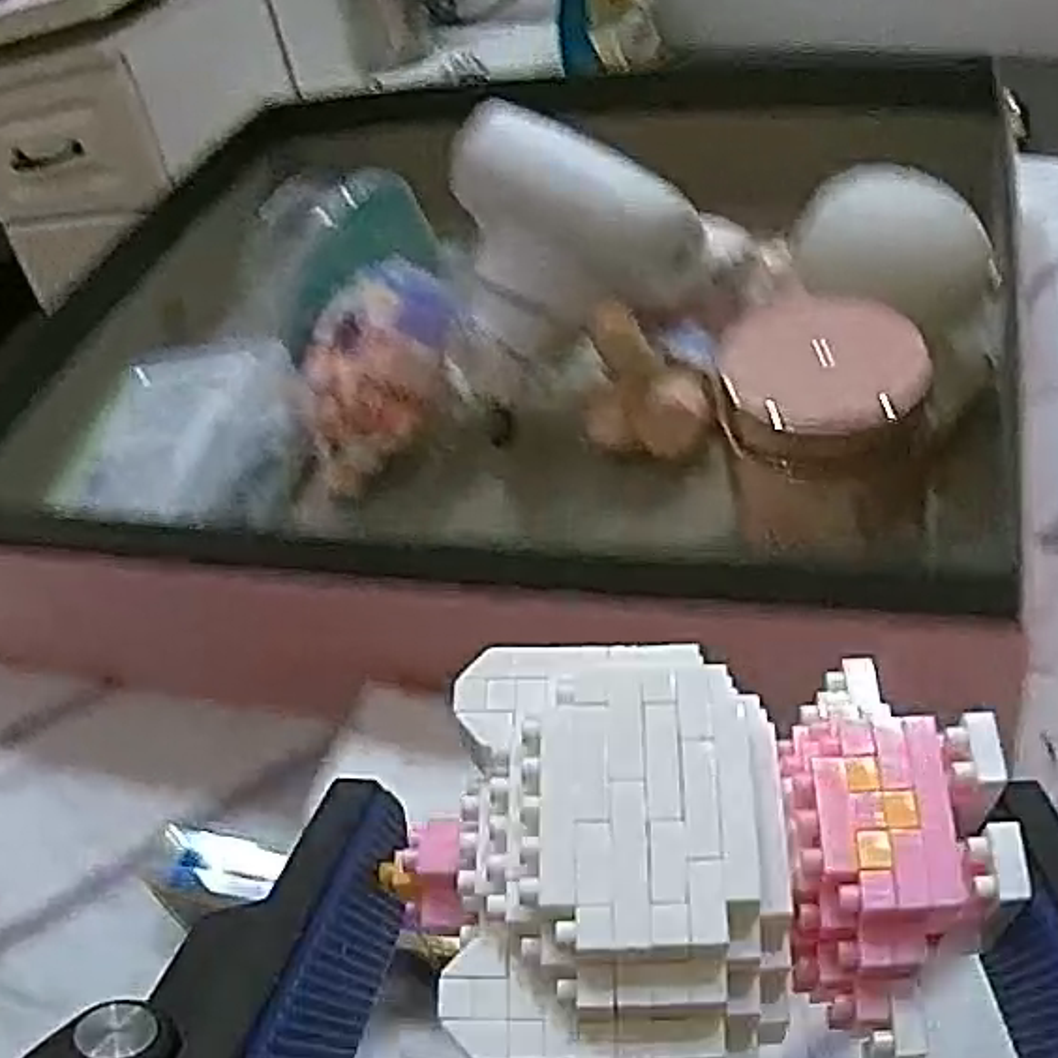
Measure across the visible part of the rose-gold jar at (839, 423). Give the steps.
Real size: about 4.0 cm
Edge pixels: (723, 423), (923, 423)
Apparent size = 923 - 723 = 200 px
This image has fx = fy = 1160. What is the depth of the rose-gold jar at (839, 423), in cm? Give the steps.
Depth = focal length * real size / apparent size = 1160 * 4.0 / 200 = 23.2 cm
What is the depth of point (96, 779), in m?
0.25
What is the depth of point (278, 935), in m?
0.09
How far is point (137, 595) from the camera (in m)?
0.24
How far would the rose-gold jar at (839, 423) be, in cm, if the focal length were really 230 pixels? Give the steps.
Depth = focal length * real size / apparent size = 230 * 4.0 / 200 = 4.6 cm
